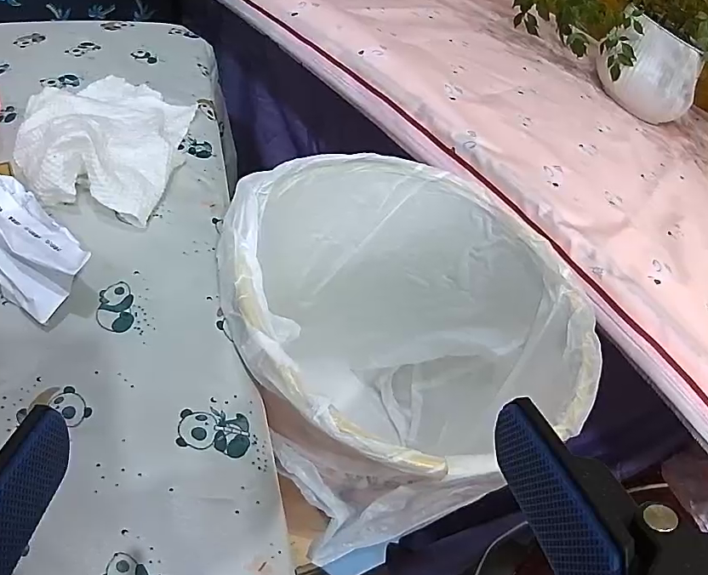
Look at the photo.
- measured depth of point (113,311): 259 millimeters
- depth of point (234,22): 759 millimeters
- point (74,185) vs point (134,518) closest: point (134,518)
- farther target (point (40,329), point (442,412)): point (442,412)
- distance from camera to point (391,574): 887 millimeters
